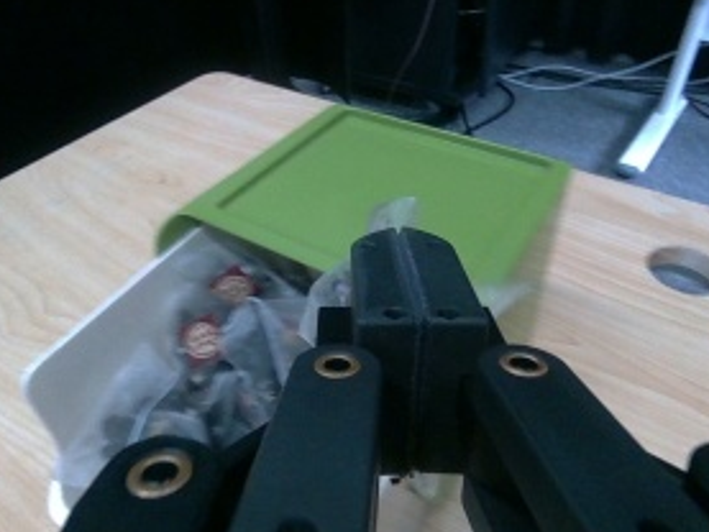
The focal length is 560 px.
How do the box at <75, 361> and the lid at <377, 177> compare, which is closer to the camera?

the box

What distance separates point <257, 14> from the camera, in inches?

54.8 inches

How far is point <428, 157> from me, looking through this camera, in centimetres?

27.6 centimetres

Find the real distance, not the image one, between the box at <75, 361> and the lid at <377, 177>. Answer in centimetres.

15.3 centimetres

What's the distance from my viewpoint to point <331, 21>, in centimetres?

151.1 centimetres

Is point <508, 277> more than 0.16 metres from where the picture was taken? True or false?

true

